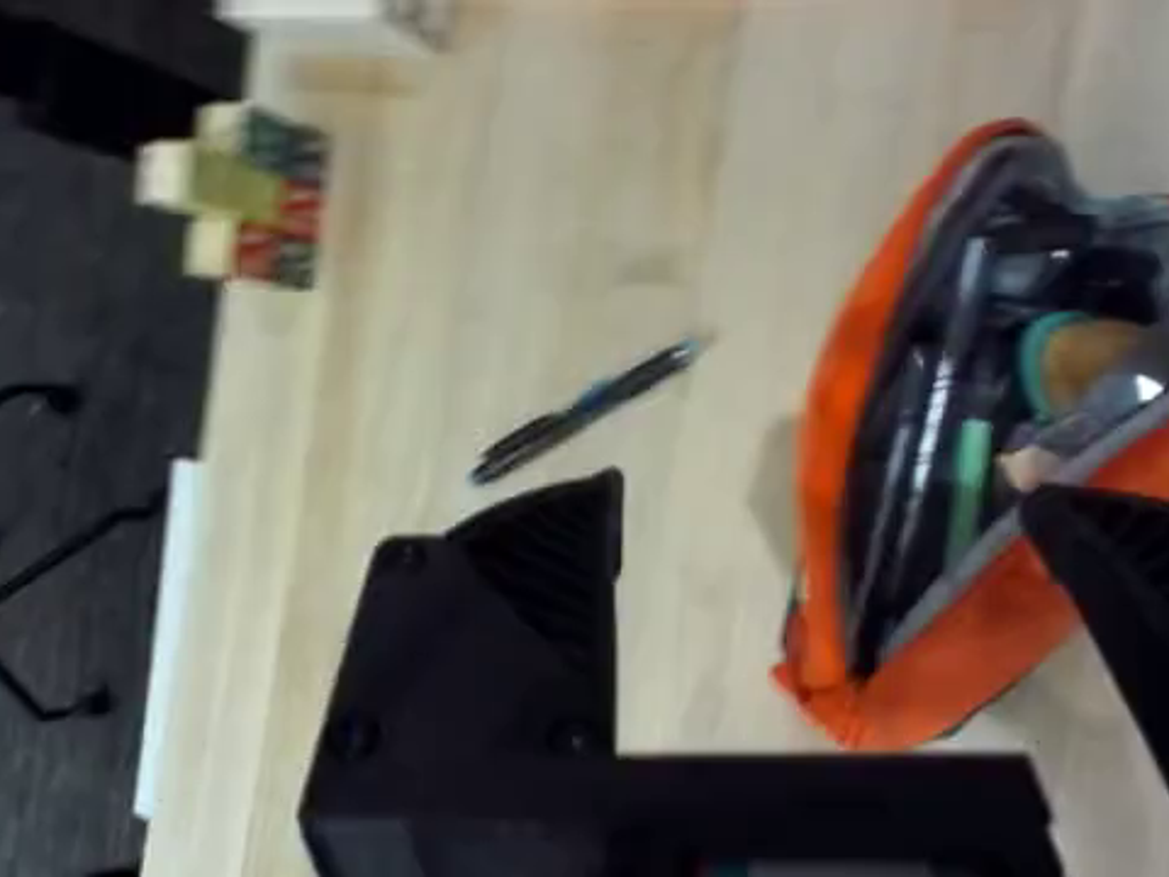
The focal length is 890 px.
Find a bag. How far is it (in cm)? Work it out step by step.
Pixel: (997, 439)
Opposite edges: (808, 713), (1153, 196)
Size in the image = √((1153 − 808)² + (713 − 196)²) = 622 px
True size ≈ 20.5 cm
Distance from the camera = focal length × true size / size in the image = 890 × 20.5 / 622 = 29.3 cm
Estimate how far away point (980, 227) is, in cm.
31.2
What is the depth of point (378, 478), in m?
0.486
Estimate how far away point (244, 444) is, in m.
0.532
